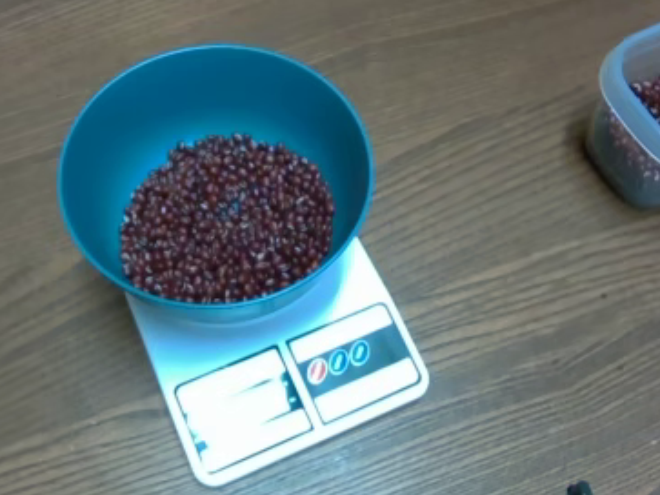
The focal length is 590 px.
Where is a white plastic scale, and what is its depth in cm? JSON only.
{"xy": [271, 381], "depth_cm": 35.5}
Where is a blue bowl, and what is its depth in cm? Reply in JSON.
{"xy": [199, 91], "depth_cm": 36.4}
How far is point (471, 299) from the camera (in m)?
0.40
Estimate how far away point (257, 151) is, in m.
0.38
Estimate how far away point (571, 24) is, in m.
0.50
